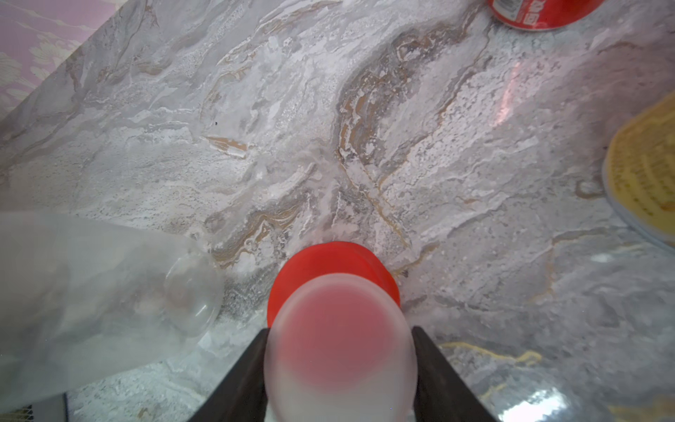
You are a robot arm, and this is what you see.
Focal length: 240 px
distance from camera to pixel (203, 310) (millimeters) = 167
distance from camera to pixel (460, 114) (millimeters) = 153
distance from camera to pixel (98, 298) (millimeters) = 101
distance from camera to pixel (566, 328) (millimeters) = 113
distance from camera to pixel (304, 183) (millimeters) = 173
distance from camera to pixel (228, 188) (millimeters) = 193
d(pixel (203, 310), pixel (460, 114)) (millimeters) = 214
